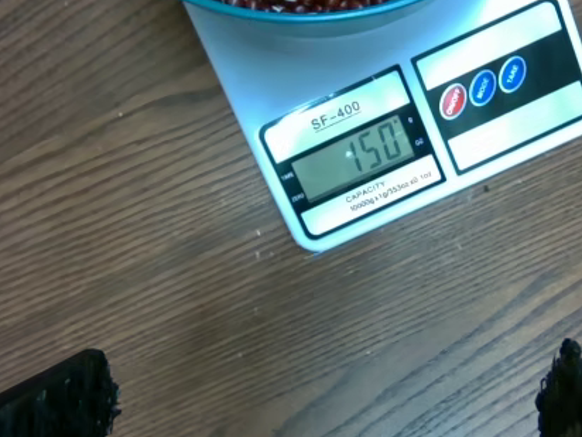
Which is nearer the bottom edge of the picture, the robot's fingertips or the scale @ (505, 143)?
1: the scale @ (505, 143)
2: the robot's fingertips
2: the robot's fingertips
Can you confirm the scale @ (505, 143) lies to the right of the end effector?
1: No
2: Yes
2: Yes
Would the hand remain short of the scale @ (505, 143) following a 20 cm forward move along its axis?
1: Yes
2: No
2: No
